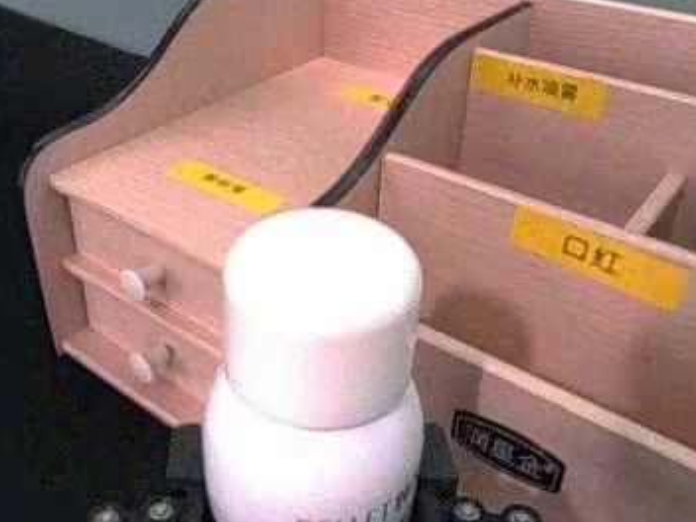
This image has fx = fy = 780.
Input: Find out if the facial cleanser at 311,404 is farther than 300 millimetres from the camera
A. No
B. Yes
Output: A
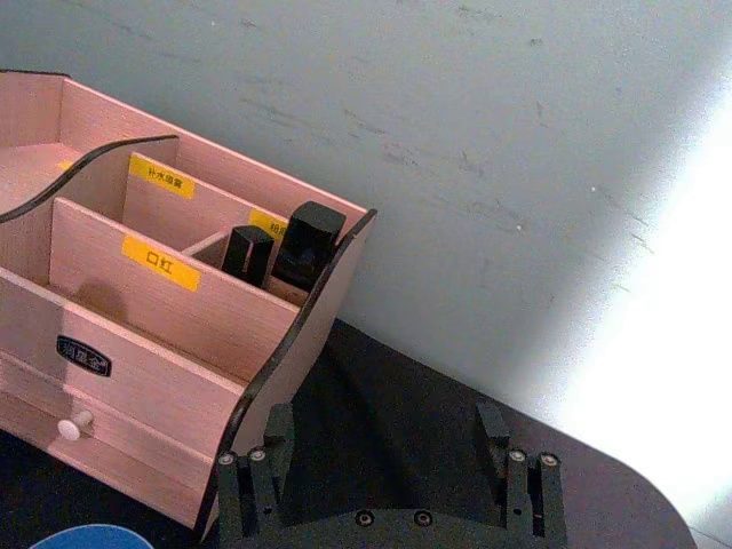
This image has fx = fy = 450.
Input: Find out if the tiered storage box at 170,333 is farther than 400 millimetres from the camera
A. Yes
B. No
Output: B
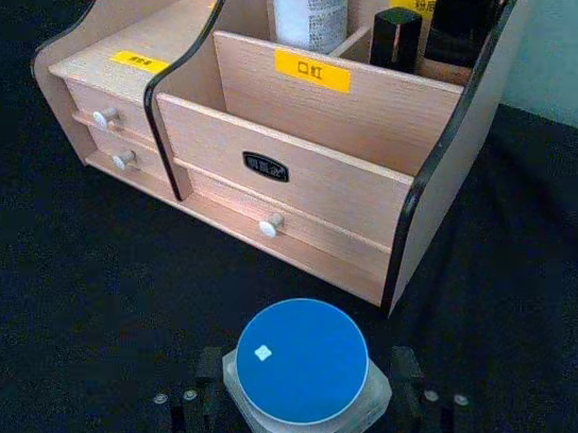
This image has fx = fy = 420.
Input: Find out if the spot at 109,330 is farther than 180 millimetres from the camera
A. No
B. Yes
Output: B
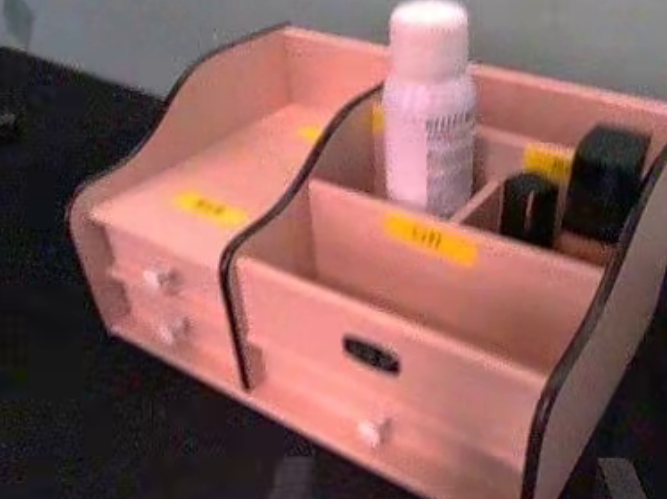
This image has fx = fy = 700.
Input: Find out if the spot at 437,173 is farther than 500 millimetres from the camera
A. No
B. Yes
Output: A
